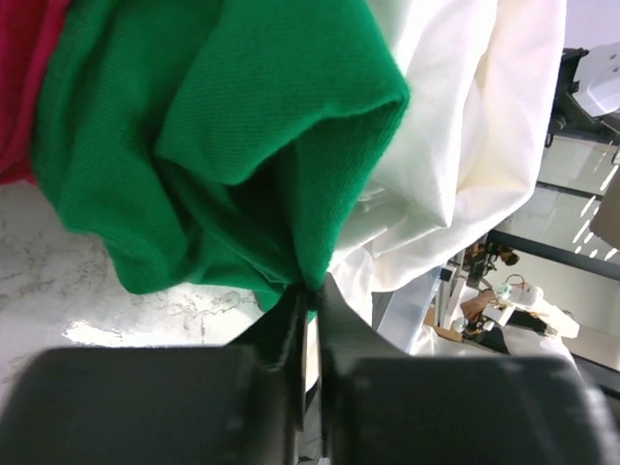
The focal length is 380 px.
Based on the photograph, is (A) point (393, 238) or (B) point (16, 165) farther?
(A) point (393, 238)

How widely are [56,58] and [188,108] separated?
2.8cm

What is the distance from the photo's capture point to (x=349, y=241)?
0.422 feet

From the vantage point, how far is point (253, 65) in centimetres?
6.2

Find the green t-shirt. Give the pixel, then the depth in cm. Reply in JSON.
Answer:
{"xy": [223, 144], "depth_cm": 6.8}

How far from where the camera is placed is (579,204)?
12.116 ft

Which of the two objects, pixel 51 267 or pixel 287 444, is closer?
pixel 287 444

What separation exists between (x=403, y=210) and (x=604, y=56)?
0.460 metres

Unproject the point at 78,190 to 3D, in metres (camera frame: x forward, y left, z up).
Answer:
(0.074, 0.046, 0.009)

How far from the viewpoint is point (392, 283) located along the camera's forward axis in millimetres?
168

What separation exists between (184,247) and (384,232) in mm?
64

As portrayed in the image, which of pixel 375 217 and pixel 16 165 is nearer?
pixel 16 165

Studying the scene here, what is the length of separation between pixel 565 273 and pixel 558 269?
69 mm

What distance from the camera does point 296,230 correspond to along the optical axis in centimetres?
10.0

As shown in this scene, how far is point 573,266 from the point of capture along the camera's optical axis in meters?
3.484

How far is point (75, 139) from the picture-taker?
0.074m

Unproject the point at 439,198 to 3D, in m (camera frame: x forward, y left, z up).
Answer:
(0.095, -0.031, 0.009)

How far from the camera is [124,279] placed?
0.091m
